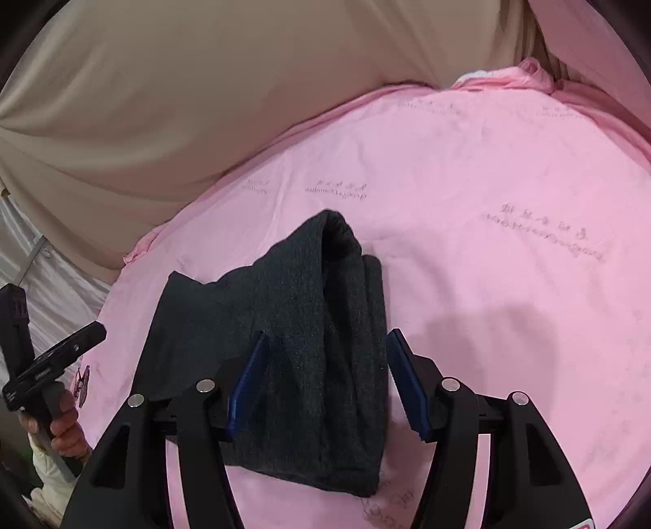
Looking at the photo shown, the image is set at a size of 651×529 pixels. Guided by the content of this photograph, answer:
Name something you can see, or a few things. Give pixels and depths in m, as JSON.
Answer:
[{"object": "pants", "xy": [301, 349], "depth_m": 0.131}]

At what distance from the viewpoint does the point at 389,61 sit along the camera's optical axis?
29.5cm

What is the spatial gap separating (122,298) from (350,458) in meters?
0.892

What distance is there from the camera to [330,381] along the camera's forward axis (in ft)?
0.460

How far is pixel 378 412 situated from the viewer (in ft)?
0.438

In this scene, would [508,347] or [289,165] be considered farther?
[289,165]

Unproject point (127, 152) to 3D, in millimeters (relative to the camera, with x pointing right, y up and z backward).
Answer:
(-425, 259, -373)

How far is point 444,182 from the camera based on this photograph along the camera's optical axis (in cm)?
21.3

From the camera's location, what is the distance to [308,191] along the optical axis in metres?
0.332

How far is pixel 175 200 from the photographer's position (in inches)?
22.88

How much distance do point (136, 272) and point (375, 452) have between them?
907mm

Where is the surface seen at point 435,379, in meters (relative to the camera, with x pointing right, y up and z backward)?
(0.040, -0.038, -0.080)

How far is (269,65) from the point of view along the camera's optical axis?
293 mm

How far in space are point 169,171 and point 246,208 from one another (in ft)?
0.797

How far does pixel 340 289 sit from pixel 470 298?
0.088m

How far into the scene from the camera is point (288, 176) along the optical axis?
0.394 metres

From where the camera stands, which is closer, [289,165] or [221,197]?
[289,165]

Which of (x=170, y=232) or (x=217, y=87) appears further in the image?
(x=170, y=232)
